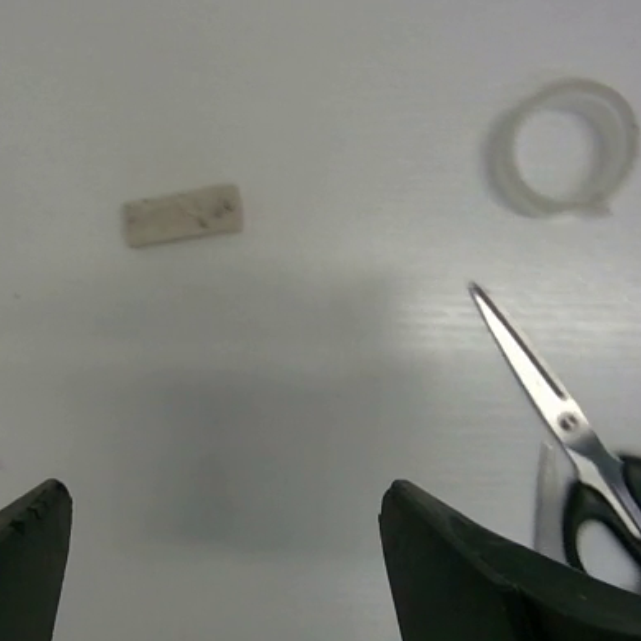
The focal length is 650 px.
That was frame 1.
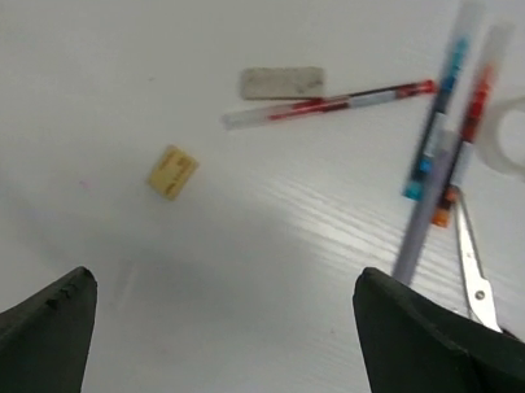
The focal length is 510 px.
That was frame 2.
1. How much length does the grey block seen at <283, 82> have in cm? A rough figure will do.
Roughly 6 centimeters.
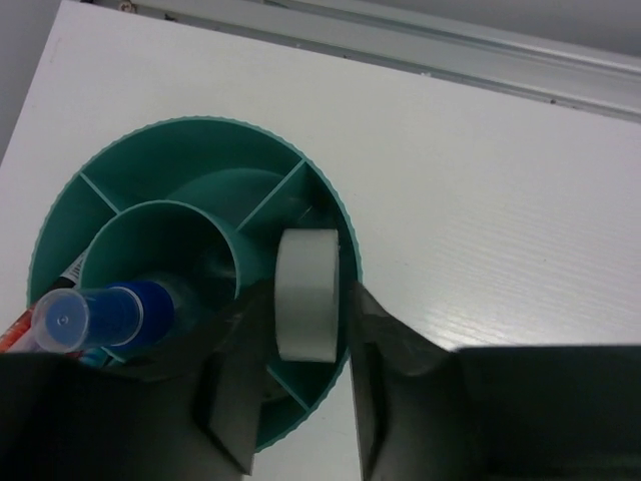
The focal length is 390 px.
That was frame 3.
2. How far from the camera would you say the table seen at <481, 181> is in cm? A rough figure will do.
Roughly 25 centimeters.
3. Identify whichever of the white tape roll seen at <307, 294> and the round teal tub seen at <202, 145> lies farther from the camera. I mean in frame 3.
The round teal tub.
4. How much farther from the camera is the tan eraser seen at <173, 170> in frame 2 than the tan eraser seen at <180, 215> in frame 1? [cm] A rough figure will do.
5 centimeters.
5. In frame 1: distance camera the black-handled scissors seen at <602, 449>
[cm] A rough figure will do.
Roughly 27 centimeters.
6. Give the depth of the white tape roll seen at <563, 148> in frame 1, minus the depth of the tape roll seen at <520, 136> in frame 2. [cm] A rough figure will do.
-7 centimeters.
